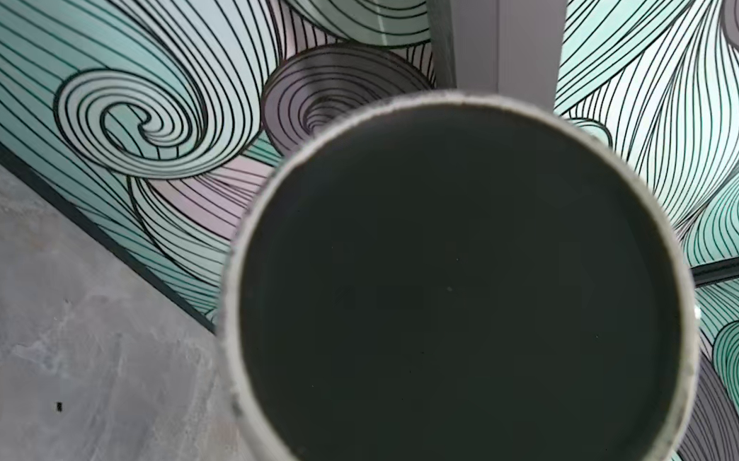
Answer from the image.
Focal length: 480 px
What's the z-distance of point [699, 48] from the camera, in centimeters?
44.4 cm
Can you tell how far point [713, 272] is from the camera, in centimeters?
76.4 cm
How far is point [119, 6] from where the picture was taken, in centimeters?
41.2 cm
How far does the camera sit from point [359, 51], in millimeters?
447 mm
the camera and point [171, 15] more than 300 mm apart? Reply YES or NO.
YES
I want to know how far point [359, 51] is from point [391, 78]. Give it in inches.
1.4 in
